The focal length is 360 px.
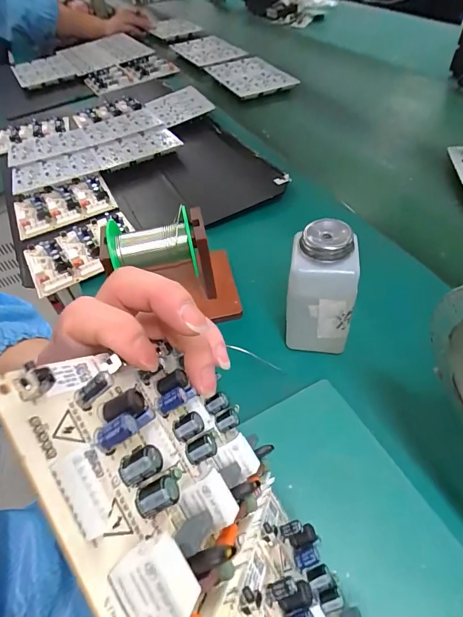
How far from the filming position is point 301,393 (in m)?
0.300

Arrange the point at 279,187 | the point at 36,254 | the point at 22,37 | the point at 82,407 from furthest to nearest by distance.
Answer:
the point at 22,37 > the point at 279,187 > the point at 36,254 > the point at 82,407

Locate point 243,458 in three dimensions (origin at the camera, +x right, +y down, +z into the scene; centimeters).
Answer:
(0.6, 7.3, 17.4)

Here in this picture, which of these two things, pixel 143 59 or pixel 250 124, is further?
pixel 143 59

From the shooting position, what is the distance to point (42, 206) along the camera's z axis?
1.683 ft

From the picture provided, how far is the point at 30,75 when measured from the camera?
923mm

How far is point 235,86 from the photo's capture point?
0.713 metres

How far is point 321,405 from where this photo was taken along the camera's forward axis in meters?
0.292

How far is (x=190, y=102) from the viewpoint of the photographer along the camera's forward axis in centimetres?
66.7

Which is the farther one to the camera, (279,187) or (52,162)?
(52,162)

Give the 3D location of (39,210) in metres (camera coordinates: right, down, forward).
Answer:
(-0.274, -0.140, 0.511)

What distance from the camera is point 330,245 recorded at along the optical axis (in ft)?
0.831

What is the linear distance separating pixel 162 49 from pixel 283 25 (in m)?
0.353

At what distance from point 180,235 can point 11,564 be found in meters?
0.358

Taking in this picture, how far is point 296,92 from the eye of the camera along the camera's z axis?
0.737m

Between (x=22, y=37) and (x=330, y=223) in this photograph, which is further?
(x=22, y=37)

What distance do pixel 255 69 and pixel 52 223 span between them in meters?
0.577

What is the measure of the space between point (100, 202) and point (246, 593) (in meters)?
0.492

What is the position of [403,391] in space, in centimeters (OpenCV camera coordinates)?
(15.3, 7.4, 31.8)

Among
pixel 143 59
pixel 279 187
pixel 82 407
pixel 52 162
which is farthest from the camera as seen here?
pixel 143 59

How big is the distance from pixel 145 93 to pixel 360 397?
0.753 metres

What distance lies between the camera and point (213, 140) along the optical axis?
62.0 centimetres

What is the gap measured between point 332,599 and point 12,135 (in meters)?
0.840
